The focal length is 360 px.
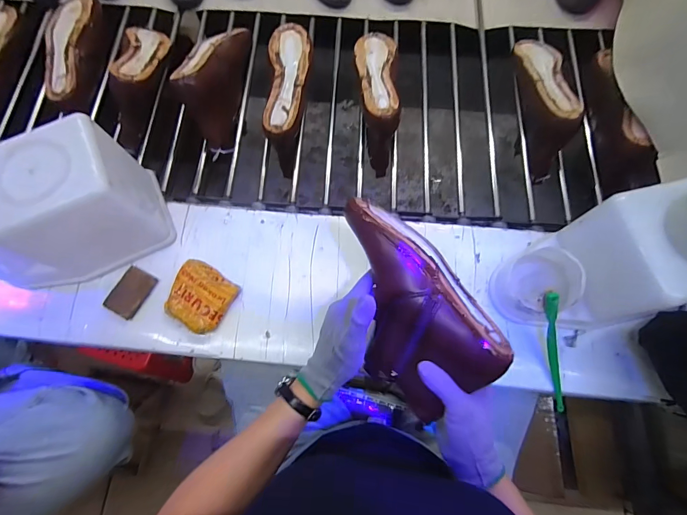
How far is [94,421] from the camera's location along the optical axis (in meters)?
0.535

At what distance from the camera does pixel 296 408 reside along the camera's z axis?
0.373m

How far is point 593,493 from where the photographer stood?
0.827 meters

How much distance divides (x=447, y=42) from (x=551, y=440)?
949mm

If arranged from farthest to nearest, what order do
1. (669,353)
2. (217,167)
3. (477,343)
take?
(217,167)
(669,353)
(477,343)

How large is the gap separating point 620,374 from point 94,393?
764 millimetres

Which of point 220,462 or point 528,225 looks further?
point 528,225

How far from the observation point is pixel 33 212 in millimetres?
407

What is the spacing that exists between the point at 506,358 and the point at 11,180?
583 mm

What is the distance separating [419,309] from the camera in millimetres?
367

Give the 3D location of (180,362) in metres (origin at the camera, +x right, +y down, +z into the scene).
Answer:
(-0.539, 0.348, 1.175)

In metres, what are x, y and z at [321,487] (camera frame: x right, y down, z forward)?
(-0.020, 0.212, 0.328)

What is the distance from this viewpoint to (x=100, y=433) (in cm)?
53.8

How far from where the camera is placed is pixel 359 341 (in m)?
0.354

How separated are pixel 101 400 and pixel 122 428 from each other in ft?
0.192

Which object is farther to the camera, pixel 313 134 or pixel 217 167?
pixel 313 134

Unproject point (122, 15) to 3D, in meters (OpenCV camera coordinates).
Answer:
(-0.473, -0.518, 0.761)

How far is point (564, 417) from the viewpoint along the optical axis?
892 millimetres

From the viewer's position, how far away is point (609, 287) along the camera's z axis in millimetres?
429

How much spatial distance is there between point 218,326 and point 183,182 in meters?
0.280

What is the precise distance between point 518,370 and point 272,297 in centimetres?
36.4

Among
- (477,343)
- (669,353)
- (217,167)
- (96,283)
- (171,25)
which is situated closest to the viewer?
(477,343)

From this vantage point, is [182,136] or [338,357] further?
[182,136]
